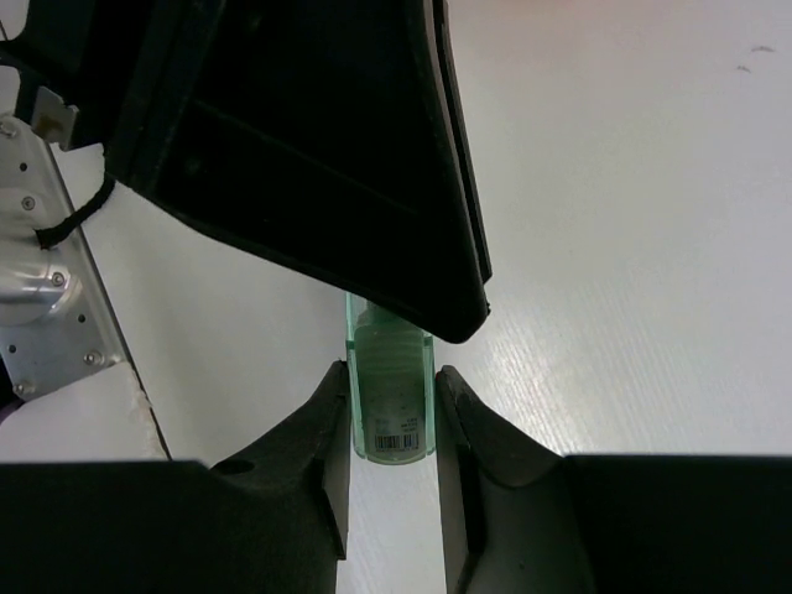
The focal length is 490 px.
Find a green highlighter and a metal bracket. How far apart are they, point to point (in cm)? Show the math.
Green highlighter: at (389, 352), depth ≈ 13.2 cm
Metal bracket: at (62, 337), depth ≈ 35.1 cm
Gap in the image plane ≈ 24.6 cm
Depth gap = 35.1 - 13.2 = 21.9 cm
Straight-line distance = sqrt(gap in the image plane^2 + depth gap^2) = sqrt(24.6^2 + 21.9^2) = 32.9 cm
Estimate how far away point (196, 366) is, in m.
0.352
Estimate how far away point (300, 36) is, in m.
0.088
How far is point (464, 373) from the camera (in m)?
0.332
